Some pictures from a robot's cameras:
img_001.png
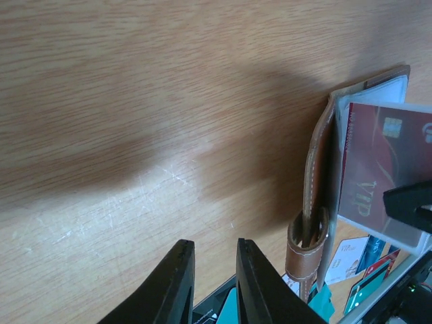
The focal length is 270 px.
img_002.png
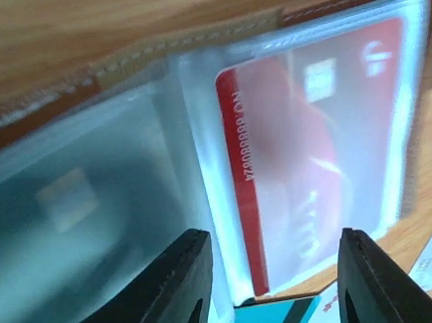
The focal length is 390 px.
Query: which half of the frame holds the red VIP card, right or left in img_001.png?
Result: right
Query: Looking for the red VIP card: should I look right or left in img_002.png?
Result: right
